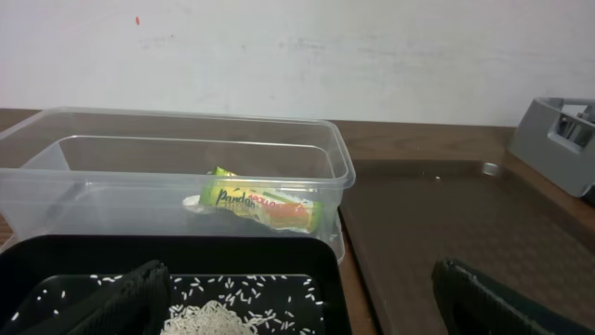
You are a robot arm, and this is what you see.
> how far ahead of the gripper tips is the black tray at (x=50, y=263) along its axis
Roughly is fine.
~12 cm.
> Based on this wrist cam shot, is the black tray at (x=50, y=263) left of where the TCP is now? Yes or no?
Yes.
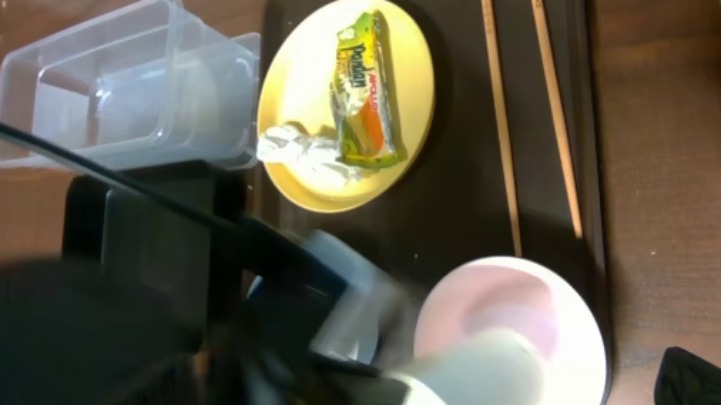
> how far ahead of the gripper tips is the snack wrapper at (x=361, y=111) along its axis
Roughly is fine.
~32 cm.
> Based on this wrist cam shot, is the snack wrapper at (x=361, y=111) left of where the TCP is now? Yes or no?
Yes.
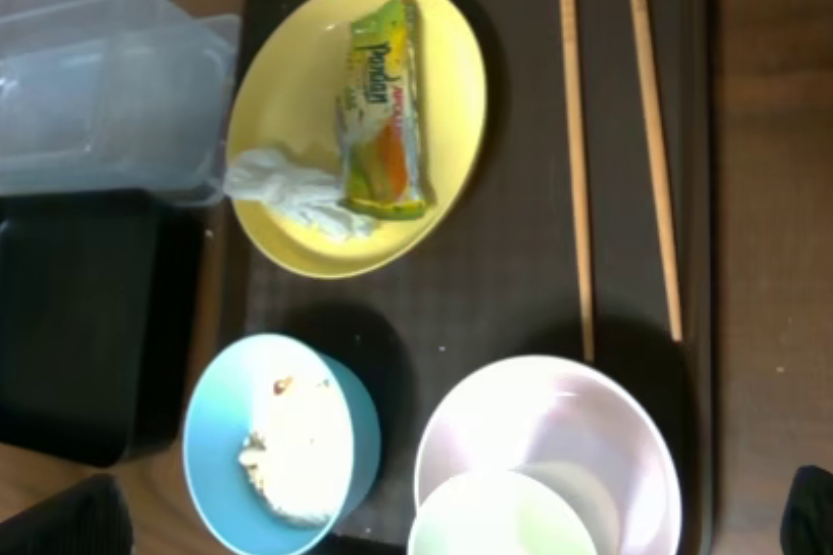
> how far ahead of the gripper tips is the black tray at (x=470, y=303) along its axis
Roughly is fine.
~25 cm.
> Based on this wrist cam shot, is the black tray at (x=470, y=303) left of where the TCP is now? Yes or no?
No.
